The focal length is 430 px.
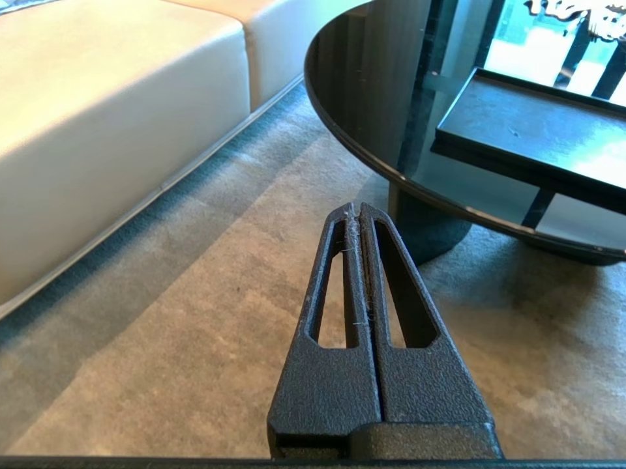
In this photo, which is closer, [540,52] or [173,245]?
[540,52]

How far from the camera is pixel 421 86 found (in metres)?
0.770

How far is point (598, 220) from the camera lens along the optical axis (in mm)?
536

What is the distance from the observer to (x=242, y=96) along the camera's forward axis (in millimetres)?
1179

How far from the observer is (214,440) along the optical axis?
0.761 m

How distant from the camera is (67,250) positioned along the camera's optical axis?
858 mm

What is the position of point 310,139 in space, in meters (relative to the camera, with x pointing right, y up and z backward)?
(-0.007, 0.309, -1.403)

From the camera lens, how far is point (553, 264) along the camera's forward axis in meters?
1.048

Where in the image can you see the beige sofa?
(66,131)

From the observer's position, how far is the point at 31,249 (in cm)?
78.1

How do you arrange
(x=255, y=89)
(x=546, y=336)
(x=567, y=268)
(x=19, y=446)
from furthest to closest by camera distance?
(x=255, y=89)
(x=567, y=268)
(x=546, y=336)
(x=19, y=446)

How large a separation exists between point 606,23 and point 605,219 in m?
0.739

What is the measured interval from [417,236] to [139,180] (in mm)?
638

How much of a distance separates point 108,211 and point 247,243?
0.332 meters

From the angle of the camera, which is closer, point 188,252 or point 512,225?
point 512,225

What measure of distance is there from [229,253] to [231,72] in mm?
460

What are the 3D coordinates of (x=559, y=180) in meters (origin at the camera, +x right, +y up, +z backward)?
(0.347, 0.075, -0.590)

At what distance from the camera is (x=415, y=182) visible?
1.901 ft
